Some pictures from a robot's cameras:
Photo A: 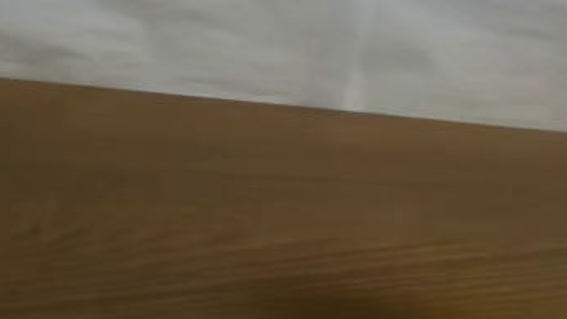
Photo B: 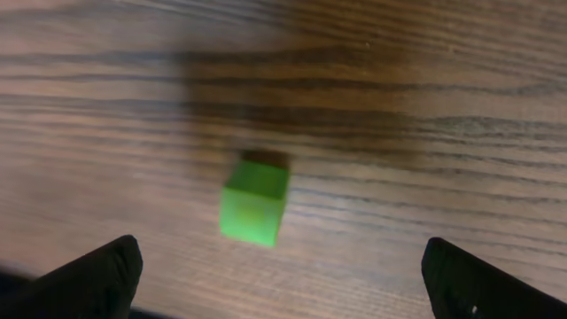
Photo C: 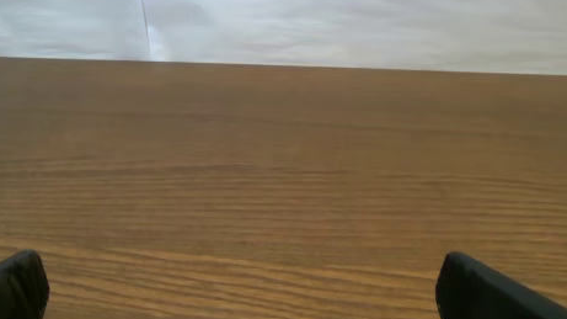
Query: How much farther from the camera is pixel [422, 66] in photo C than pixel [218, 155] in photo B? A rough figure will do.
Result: 49 cm.
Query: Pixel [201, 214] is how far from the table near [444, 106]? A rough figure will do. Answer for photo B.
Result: 13 cm.
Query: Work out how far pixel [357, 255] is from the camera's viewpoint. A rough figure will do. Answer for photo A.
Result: 43 cm.
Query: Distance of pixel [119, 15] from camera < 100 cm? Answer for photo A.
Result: Yes.
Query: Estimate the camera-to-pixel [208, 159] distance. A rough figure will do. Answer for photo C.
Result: 43 cm.
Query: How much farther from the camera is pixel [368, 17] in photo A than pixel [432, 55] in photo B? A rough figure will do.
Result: 53 cm.
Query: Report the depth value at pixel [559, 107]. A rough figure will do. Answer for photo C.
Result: 55 cm.
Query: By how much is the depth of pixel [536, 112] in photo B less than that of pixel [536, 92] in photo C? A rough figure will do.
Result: 48 cm.
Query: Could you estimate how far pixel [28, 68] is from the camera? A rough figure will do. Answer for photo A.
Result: 58 cm.
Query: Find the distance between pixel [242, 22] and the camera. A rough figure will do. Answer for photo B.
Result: 11 cm.
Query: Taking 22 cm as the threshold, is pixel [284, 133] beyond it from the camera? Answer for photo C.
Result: Yes.
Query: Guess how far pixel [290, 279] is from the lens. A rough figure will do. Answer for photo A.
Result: 38 cm.
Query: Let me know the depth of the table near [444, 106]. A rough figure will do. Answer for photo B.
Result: 11 cm.
